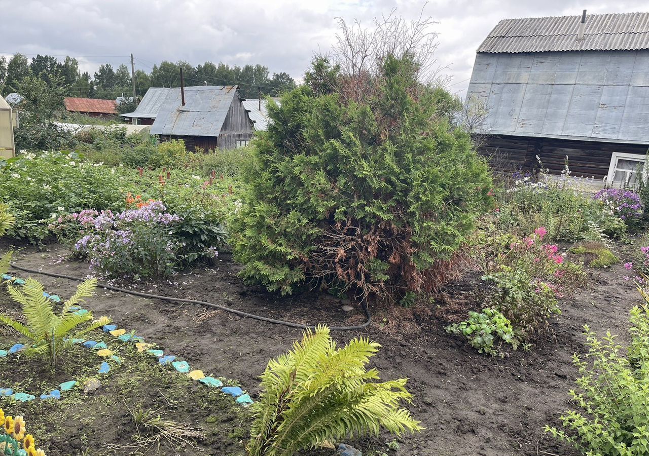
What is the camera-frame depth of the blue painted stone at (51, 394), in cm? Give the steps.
Edges: (40, 396), (60, 395)
Physical span parallel to the image plane ~ 12.9 cm
Span in the image = sqrt((60 - 40)**2 + (396 - 395)**2) = 20 px
Focal length ~ 420 px
Distance = focal length * physical span / span in the image = 420 * 12.9 / 20 = 270.9 cm
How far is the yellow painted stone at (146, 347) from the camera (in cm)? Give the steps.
Edges: (135, 345), (154, 346)
Physical span parallel to the image plane ~ 14.8 cm
Span in the image = sqrt((154 - 135)**2 + (346 - 345)**2) = 19 px
Distance = focal length * physical span / span in the image = 420 * 14.8 / 19 = 327.2 cm
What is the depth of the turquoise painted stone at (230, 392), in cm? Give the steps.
Edges: (221, 391), (243, 390)
Physical span parallel to the image plane ~ 14.7 cm
Span in the image = sqrt((243 - 221)**2 + (391 - 390)**2) = 22 px
Distance = focal length * physical span / span in the image = 420 * 14.7 / 22 = 280.6 cm
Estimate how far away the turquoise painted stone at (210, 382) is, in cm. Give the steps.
Edges: (200, 378), (222, 386)
Physical span parallel to the image plane ~ 15.3 cm
Span in the image = sqrt((222 - 200)**2 + (386 - 378)**2) = 23 px
Distance = focal length * physical span / span in the image = 420 * 15.3 / 23 = 279.4 cm
